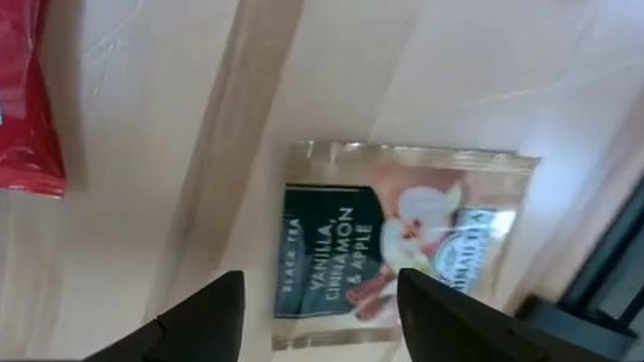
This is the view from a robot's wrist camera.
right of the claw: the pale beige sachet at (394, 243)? Yes.
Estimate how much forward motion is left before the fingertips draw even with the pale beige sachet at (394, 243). 16 millimeters.
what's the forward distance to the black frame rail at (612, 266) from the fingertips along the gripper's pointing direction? 36 millimeters.
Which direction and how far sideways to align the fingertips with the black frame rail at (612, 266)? Right 112 millimeters.
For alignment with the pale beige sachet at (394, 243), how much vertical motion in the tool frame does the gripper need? Up 7 millimeters.
